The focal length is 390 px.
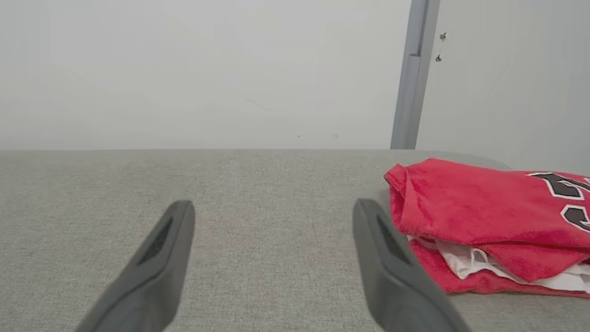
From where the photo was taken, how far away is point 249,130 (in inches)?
27.37

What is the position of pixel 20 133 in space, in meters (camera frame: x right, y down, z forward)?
(-0.487, -0.057, 0.652)

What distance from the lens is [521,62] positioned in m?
0.745

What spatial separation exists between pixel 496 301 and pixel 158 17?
0.572 m

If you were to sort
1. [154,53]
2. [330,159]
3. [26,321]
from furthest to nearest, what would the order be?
1. [154,53]
2. [330,159]
3. [26,321]

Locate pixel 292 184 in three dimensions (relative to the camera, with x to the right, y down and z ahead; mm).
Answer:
(-3, 20, 416)

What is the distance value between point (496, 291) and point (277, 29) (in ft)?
1.580

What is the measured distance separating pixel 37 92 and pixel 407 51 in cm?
63.5

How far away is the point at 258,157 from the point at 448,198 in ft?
0.750

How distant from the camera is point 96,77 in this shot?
2.042 feet

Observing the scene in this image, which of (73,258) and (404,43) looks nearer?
(73,258)

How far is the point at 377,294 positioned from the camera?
85mm

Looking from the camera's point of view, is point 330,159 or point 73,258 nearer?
point 73,258

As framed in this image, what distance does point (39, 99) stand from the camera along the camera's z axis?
62.8 centimetres

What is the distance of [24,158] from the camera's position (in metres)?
0.467

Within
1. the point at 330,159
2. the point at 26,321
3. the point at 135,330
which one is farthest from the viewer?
the point at 330,159

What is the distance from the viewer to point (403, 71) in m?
0.687

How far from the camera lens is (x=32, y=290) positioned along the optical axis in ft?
0.879

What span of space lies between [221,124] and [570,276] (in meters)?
0.528

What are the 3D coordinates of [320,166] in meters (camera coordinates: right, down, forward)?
(0.030, 0.001, 0.462)

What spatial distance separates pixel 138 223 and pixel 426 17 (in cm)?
57.1

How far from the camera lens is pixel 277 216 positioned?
361mm

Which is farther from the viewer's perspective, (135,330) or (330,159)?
(330,159)
